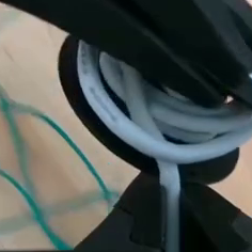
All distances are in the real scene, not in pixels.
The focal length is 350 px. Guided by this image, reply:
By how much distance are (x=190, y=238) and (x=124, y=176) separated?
0.426ft

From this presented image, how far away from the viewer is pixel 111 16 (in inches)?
2.48

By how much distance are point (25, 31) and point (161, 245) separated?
7.80 inches

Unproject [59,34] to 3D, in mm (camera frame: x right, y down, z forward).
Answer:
(-44, -61, 228)

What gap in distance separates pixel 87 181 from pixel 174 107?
126mm

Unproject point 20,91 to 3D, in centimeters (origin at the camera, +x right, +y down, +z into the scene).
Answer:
(-6.5, -2.2, 21.5)

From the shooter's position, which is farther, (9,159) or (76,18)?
(9,159)

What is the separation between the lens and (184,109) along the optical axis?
0.289ft

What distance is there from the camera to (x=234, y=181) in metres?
0.212

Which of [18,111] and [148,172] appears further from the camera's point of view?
[18,111]

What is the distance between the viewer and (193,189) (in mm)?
85

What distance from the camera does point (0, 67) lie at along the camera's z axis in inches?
8.56

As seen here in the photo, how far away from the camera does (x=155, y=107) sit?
87 millimetres

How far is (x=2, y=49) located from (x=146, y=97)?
164 millimetres

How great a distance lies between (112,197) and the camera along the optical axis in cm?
20.2

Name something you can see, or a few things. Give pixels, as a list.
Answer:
- white cord (168,117)

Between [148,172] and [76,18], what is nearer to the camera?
[76,18]

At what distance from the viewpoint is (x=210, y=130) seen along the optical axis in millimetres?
90
